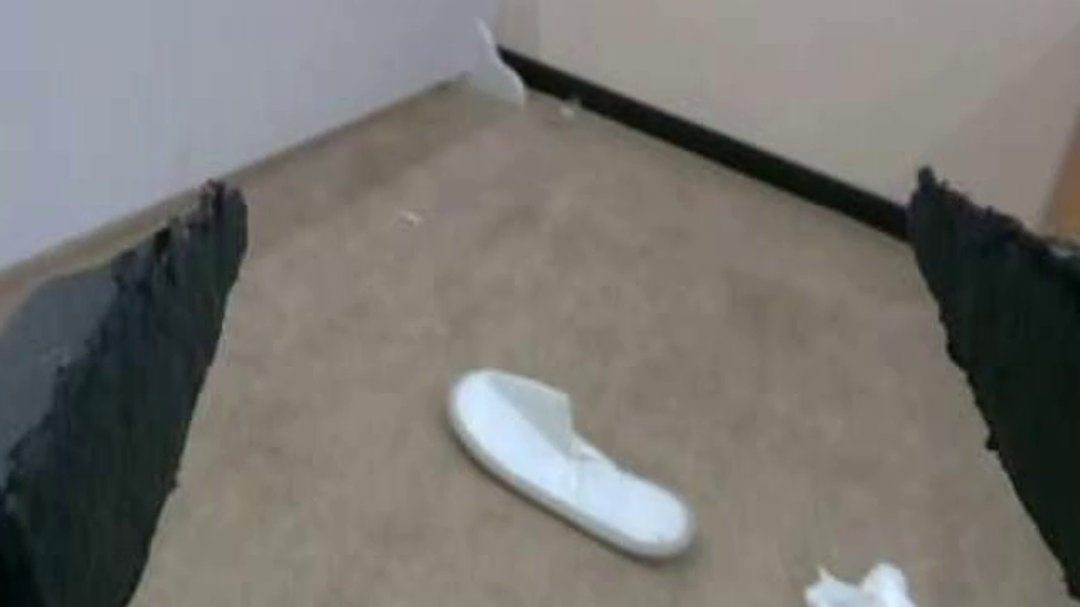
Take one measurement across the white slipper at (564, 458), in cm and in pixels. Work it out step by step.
Physical size ≈ 26.1 cm
Opposite edges: (455, 383), (687, 544)
Size in pixels = √((687 - 455)² + (544 - 383)²) = 282 px
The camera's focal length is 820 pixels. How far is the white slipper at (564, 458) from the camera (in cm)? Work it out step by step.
Distance from the camera = focal length × physical size / size in pixels = 820 × 26.1 / 282 = 75.9 cm
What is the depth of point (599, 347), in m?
1.033
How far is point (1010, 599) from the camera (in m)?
0.813
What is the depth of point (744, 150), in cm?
165.0
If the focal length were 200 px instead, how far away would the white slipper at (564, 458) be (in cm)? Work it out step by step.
Distance from the camera = focal length × physical size / size in pixels = 200 × 26.1 / 282 = 18.5 cm
